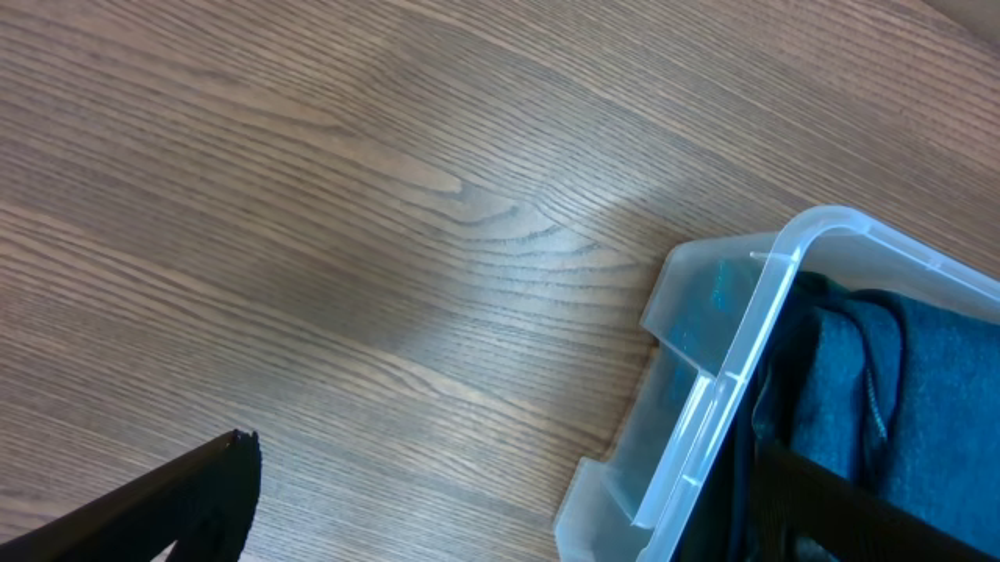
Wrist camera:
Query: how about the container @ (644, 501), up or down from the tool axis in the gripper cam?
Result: down
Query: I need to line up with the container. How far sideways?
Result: 6.8cm right
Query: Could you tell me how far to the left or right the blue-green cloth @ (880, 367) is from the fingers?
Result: 17.6cm right
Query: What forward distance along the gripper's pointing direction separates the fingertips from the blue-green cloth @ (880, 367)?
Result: 12.3cm
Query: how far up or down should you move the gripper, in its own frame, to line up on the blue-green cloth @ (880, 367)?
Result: 6.6cm down
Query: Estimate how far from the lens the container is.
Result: 24.1cm
